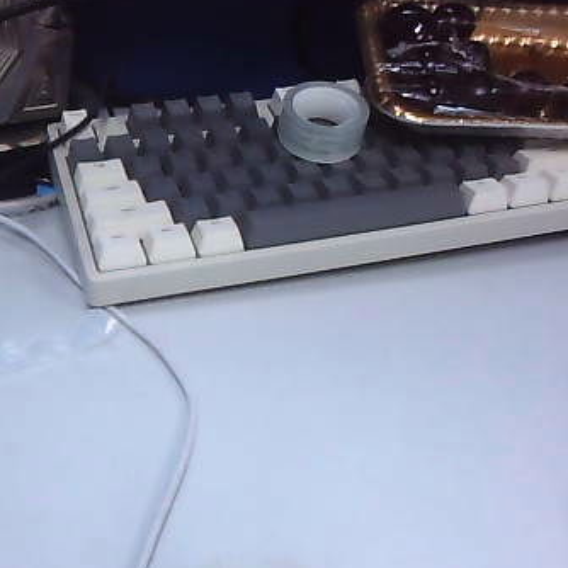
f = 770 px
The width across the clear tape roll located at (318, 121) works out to 42 mm.
